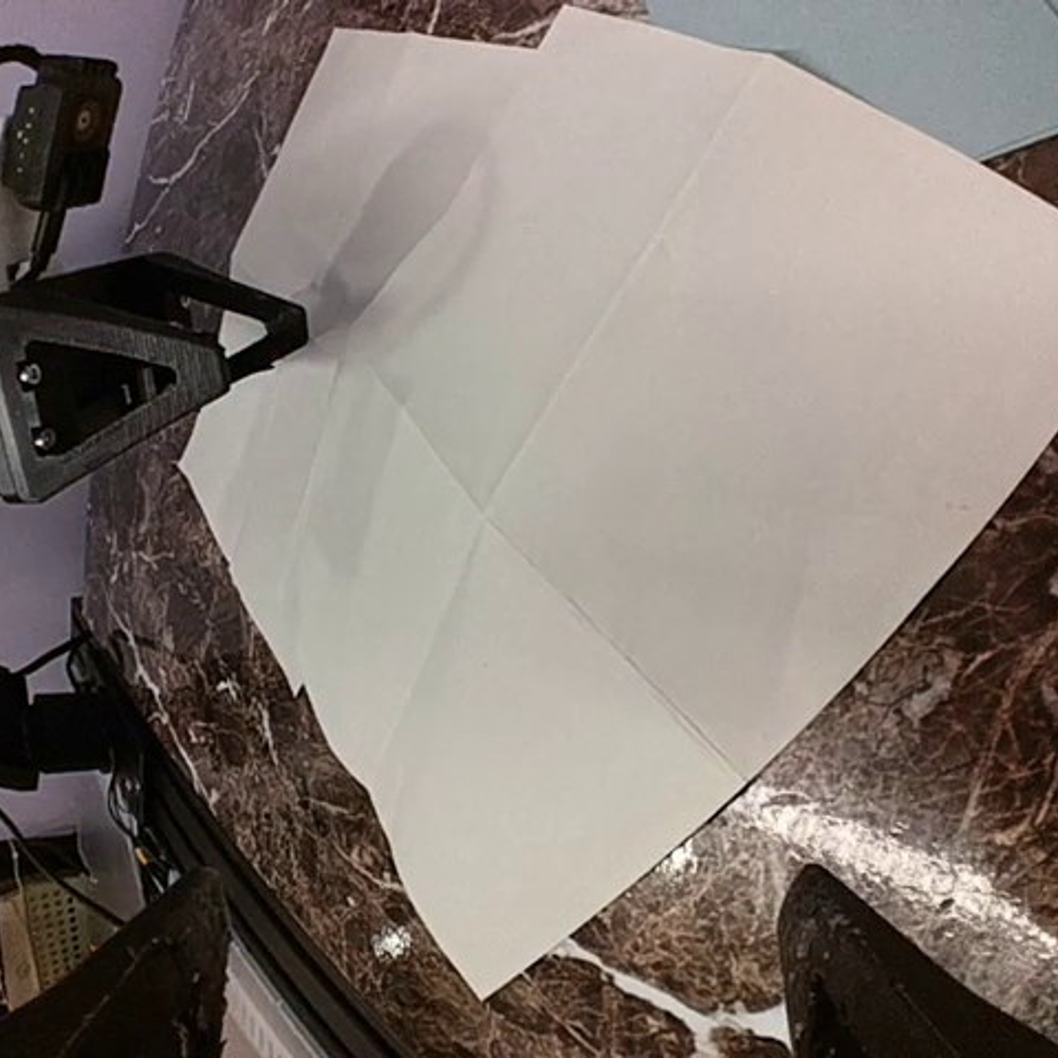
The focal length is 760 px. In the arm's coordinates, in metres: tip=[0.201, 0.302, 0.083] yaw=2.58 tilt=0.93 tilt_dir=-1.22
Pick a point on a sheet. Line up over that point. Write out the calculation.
Sheet: pixel (721, 351)
Spot straight below the gripper: (770, 794)
Offset right in the image ≈ -0.009 m
Offset up in the image ≈ 0.096 m
Image right, in the arm's axes = (cos(yaw), sin(yaw)) = (cos(2.58), sin(2.58)) = (-0.846, 0.533)
Image up, in the arm's axes = (-sin(yaw), cos(yaw)) = (-0.533, -0.846)
Move = offset right × image right + offset up × image up = -0.009 × (-0.846, 0.533) + 0.096 × (-0.533, -0.846) = (-0.044, -0.086) m
New position = tip + move = (0.201, 0.302) + (-0.044, -0.086) = (0.157, 0.216) m
Length of the move = √((-0.044)² + (-0.086)²) = 0.097 m
Lined up before moving (within 0.02 m)? 0.097 ≥ 0.02, so no
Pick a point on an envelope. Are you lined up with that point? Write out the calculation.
Envelope: pixel (990, 76)
Spot straight below the gripper: (770, 794)
Offset right in the image ≈ 0.063 m
Offset up in the image ≈ 0.141 m
Image right, in the arm's axes = (cos(yaw), sin(yaw)) = (cos(2.58), sin(2.58)) = (-0.846, 0.533)
Image up, in the arm's axes = (-sin(yaw), cos(yaw)) = (-0.533, -0.846)
Move = offset right × image right + offset up × image up = 0.063 × (-0.846, 0.533) + 0.141 × (-0.533, -0.846) = (-0.128, -0.086) m
New position = tip + move = (0.201, 0.302) + (-0.128, -0.086) = (0.073, 0.216) m
Length of the move = √((-0.128)² + (-0.086)²) = 0.154 m
Lined up (within 0.02 m)? 0.154 ≥ 0.02, so no
